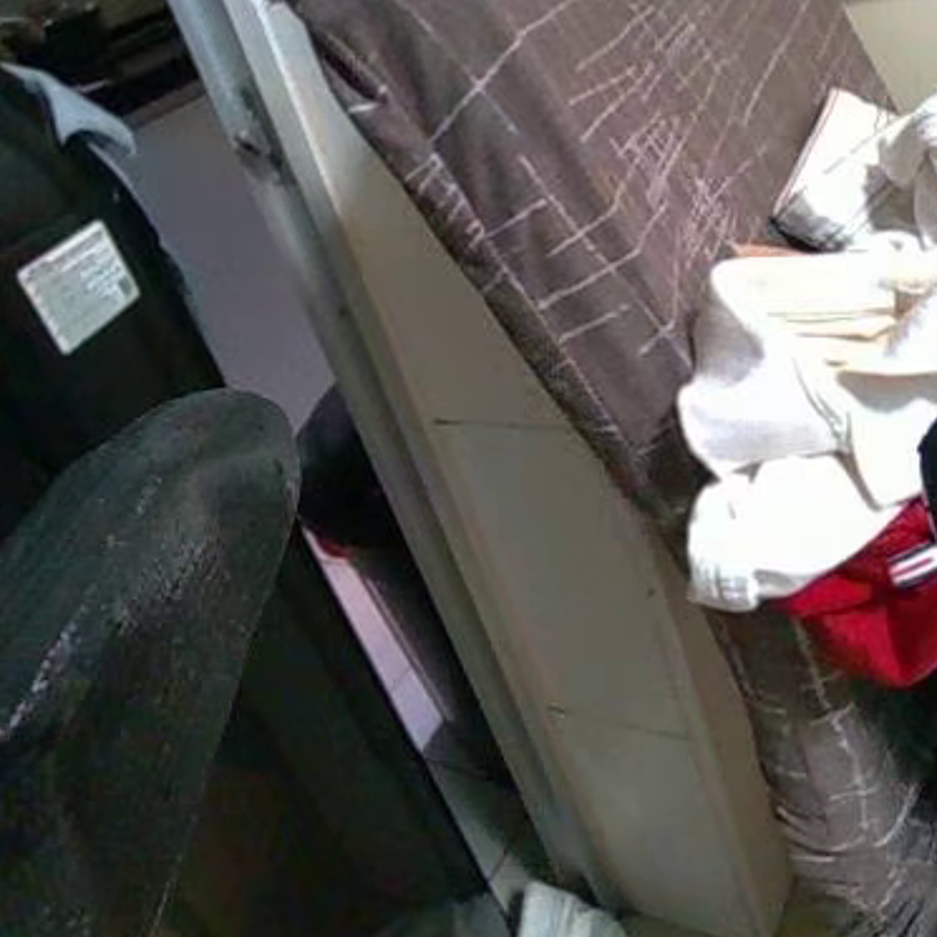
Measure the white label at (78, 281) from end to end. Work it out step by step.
True span ≈ 4.7 cm
Edge pixels: (56, 247), (105, 324)
Span in the image = √((105 - 56)² + (324 - 247)²) = 91 px
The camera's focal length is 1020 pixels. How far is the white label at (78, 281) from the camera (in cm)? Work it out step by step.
Depth = focal length × true span / span in the image = 1020 × 4.7 / 91 = 52.7 cm
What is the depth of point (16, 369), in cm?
50.7
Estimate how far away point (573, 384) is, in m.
0.398
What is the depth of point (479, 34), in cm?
36.0
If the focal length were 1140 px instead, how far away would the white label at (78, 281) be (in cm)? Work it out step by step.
Depth = focal length × true span / span in the image = 1140 × 4.7 / 91 = 58.9 cm
